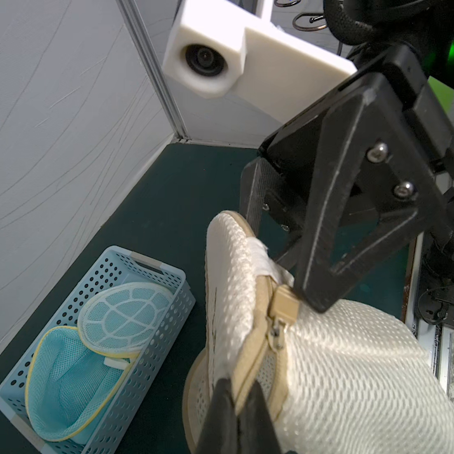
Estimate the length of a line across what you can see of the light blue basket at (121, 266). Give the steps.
Physical span ≈ 21.8 cm
Edges: (51, 318), (147, 390)
Span in pixels = √((147 − 51)² + (390 − 318)²) = 120 px
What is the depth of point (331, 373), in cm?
11.1
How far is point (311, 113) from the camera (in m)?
0.14
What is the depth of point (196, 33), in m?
0.11
